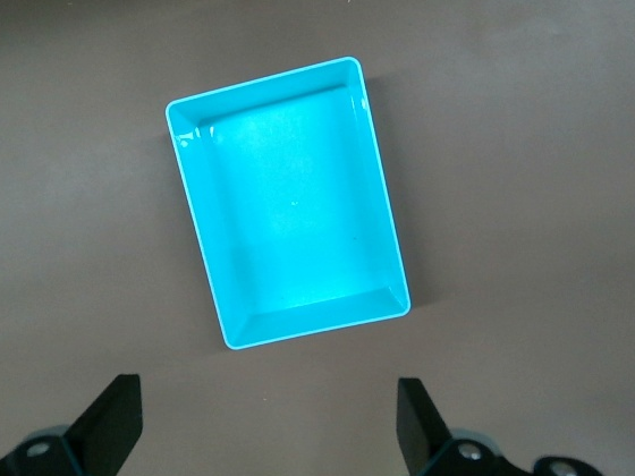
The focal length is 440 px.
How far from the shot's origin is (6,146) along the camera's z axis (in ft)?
2.040

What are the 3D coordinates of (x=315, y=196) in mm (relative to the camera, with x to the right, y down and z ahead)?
(-3, -59, 619)

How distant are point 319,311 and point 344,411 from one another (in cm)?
17.6

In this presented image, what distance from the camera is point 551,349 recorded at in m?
0.651

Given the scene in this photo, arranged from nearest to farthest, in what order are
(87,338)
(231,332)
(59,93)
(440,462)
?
(440,462) < (231,332) < (59,93) < (87,338)

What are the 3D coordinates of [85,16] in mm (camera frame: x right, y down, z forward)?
(-327, -313, 594)

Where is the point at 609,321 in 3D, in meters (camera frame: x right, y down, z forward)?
(0.419, 0.119, 0.643)

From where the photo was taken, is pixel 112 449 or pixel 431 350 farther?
pixel 431 350

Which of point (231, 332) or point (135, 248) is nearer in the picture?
point (231, 332)

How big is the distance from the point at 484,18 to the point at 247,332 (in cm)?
53.1

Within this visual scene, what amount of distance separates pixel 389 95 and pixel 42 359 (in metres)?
0.657

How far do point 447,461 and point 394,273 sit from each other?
19.03 inches

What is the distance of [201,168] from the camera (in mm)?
587

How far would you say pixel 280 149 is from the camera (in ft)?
2.006

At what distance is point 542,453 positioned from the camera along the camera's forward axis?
67.4 centimetres

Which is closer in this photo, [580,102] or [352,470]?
[580,102]

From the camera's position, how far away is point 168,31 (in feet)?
1.955

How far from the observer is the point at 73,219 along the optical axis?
25.03 inches

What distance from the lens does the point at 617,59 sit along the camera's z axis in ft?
1.942

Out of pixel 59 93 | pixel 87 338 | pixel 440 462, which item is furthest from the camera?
pixel 87 338

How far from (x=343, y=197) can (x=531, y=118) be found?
0.279m

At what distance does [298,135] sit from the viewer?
609 millimetres

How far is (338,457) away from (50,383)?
0.464 m
